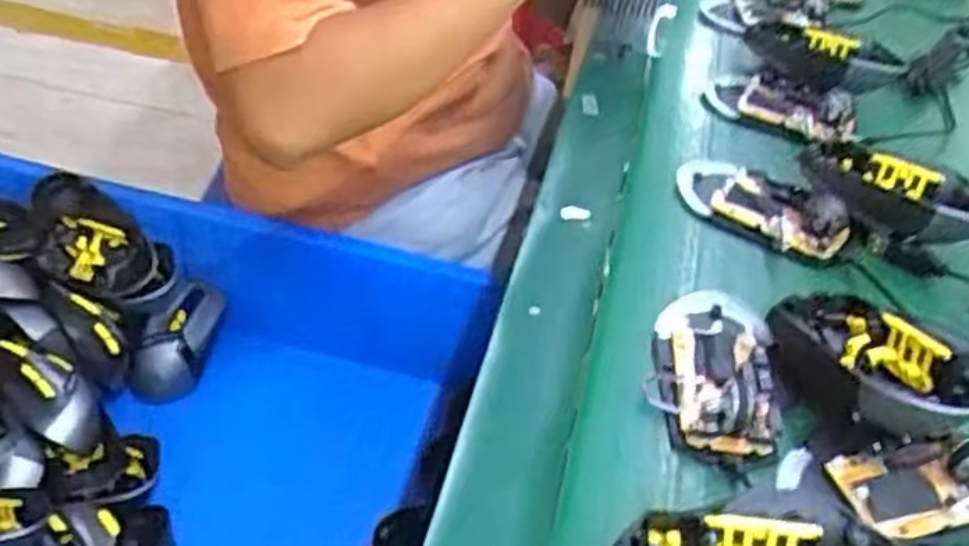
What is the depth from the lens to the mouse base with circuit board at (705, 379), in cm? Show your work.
Opposite edges: (715, 289), (715, 464)
Physical size parallel to the image plane: about 8.8 cm
Apparent size = 464 - 289 = 175 px
Focal length: about 940 px
Distance from the camera = focal length * physical size / apparent size = 940 * 8.8 / 175 = 47.3 cm
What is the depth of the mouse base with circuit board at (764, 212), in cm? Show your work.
Opposite edges: (674, 176), (849, 242)
Physical size parallel to the image plane: about 11.6 cm
Apparent size = sqrt((849 - 674)^2 + (242 - 176)^2) = 187 px
Distance from the camera = focal length * physical size / apparent size = 940 * 11.6 / 187 = 58.3 cm
